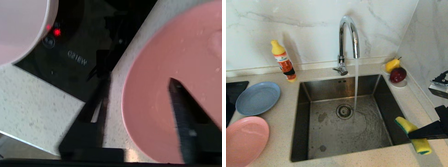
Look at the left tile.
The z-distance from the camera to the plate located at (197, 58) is 164 millimeters.
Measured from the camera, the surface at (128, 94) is 163 millimeters away.
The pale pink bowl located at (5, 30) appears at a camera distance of 162 millimeters.
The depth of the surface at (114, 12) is 149 millimeters.
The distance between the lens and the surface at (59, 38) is 159 millimeters.
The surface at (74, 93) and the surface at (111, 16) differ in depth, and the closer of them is the surface at (111, 16).
